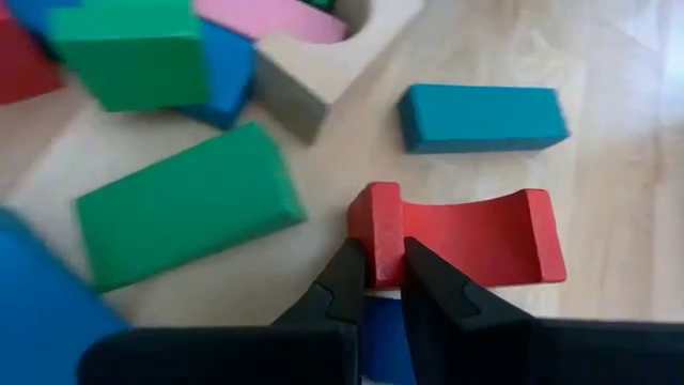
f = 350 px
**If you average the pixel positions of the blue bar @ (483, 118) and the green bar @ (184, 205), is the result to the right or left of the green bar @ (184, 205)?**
right

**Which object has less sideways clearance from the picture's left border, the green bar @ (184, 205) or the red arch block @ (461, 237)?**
the green bar

